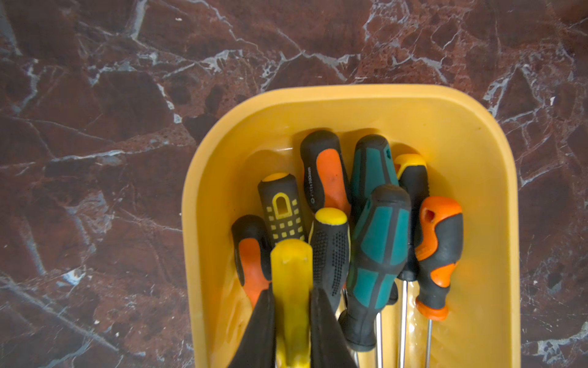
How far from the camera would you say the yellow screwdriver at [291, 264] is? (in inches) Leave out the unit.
3
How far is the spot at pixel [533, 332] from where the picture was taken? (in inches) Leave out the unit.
8
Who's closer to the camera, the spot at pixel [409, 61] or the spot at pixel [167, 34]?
spot at pixel [167, 34]
